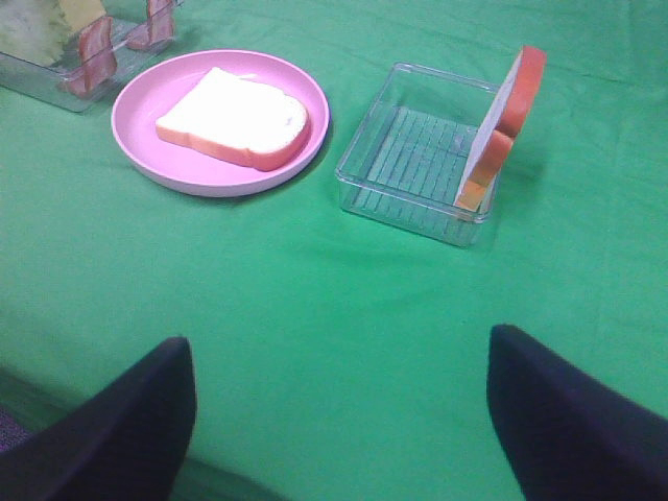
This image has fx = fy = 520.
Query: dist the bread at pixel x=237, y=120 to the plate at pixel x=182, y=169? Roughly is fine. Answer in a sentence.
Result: The vector from the bread at pixel x=237, y=120 to the plate at pixel x=182, y=169 has a length of 7 centimeters.
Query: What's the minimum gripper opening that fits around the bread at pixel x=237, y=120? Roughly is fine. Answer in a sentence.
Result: The bread at pixel x=237, y=120 has a width of 13 centimeters.
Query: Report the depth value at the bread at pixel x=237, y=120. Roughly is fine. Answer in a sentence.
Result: From the viewpoint of this photo, the bread at pixel x=237, y=120 is 50 centimeters away.
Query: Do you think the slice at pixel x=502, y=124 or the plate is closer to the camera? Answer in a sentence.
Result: When the slice at pixel x=502, y=124 and the plate are compared by distance to the camera, the closer is the slice.
